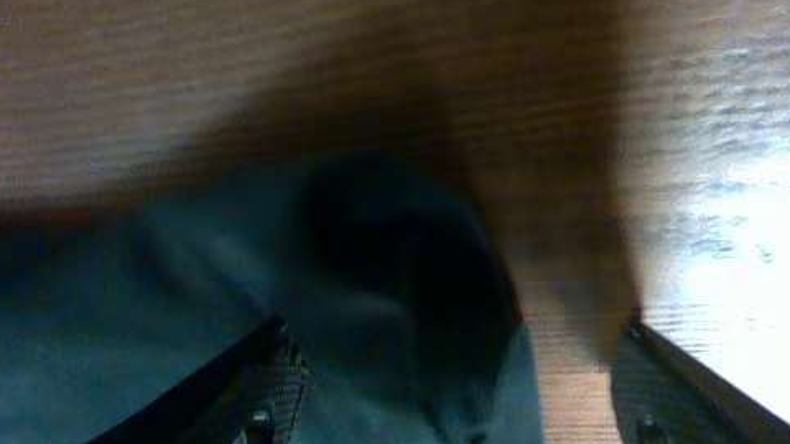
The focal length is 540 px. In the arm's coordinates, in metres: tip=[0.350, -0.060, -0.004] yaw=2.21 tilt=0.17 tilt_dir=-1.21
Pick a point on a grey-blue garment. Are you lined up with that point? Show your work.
Grey-blue garment: at (333, 245)
Going straight down, the gripper lands at: (458, 330)
Offset right in the image ≈ -0.023 m
Offset up in the image ≈ 0.016 m
Image right, in the arm's axes = (cos(yaw), sin(yaw)) = (cos(2.21), sin(2.21)) = (-0.597, 0.803)
Image up, in the arm's axes = (-sin(yaw), cos(yaw)) = (-0.803, -0.597)
Move = offset right × image right + offset up × image up = -0.023 × (-0.597, 0.803) + 0.016 × (-0.803, -0.597) = (0.001, -0.028) m
Target = tip + move = (0.350, -0.060) + (0.001, -0.028) = (0.351, -0.088) m
Distance to move = √(0.001² + (-0.028)²) = 0.028 m
Lined up (within 0.02 m)? 0.028 ≥ 0.02, so no
